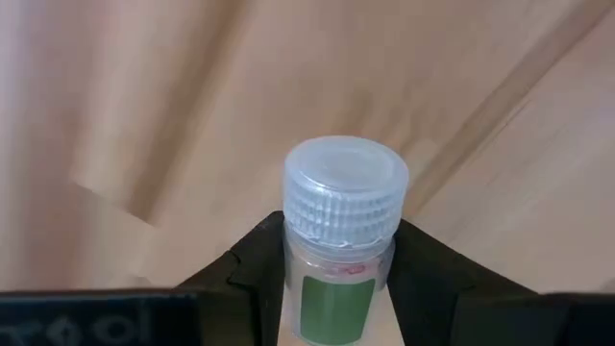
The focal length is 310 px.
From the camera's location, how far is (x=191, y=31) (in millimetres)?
121

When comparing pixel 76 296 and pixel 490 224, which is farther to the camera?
pixel 490 224

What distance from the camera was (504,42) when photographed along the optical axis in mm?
107

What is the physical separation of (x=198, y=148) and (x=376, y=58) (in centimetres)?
8.7

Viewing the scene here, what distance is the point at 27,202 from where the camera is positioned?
0.567 ft

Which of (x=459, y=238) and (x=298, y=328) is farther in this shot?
(x=459, y=238)

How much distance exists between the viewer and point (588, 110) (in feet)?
0.37

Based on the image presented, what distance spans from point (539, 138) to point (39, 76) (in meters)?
0.21

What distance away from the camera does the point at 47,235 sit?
0.18 metres

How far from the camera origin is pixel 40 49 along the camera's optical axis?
13.2 cm

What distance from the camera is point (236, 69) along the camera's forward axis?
0.411 ft

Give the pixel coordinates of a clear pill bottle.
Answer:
[343, 221]

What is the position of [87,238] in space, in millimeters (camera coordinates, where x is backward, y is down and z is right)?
(-179, 37, -129)

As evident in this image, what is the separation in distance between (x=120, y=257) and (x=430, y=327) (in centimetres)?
17.9

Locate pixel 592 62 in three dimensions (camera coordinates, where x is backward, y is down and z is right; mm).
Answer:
(-105, -39, 97)

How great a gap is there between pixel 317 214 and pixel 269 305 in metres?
0.03

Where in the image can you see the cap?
[346,192]

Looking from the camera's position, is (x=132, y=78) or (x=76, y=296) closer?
(x=76, y=296)

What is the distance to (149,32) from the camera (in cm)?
12.3
